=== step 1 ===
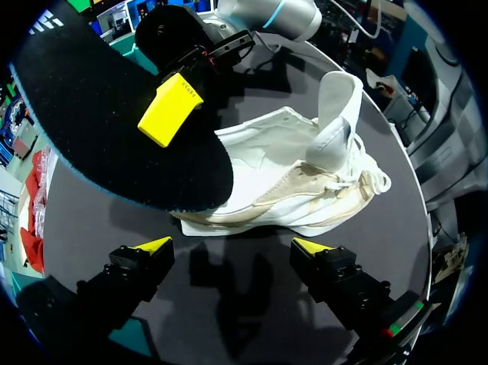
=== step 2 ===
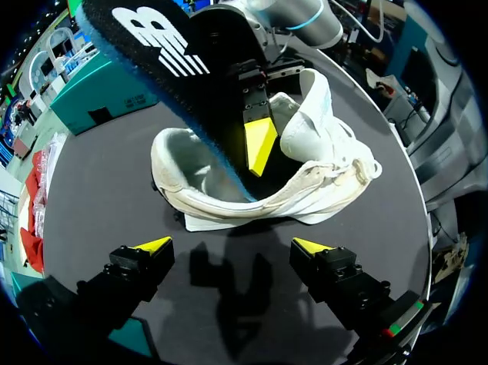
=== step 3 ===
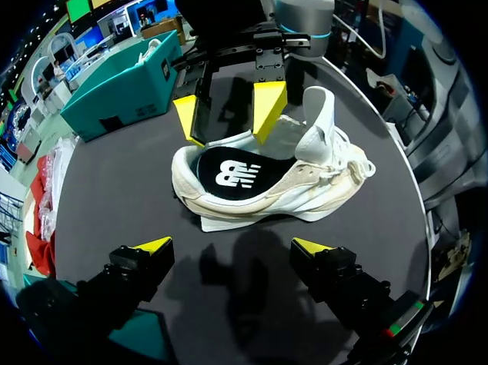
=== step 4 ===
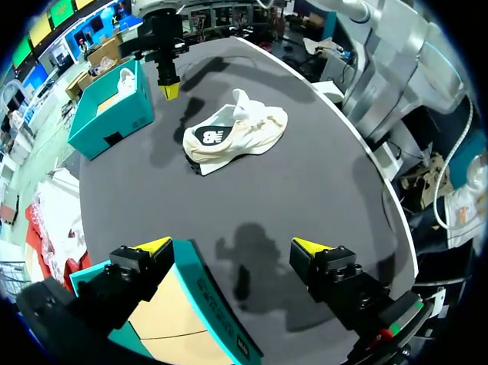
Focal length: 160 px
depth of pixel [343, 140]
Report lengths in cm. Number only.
45.7

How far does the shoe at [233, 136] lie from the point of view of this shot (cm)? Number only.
32.8

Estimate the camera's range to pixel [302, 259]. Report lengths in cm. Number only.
8.4

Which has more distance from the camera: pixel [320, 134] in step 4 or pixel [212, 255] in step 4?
pixel [320, 134] in step 4

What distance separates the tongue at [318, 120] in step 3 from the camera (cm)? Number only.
10.6

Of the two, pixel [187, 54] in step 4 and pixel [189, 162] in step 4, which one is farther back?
pixel [187, 54] in step 4

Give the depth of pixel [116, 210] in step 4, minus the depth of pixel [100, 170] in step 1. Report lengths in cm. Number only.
30.2

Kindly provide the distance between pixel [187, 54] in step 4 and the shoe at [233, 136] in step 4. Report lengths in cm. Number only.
74.4

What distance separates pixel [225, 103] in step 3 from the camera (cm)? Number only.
33.2

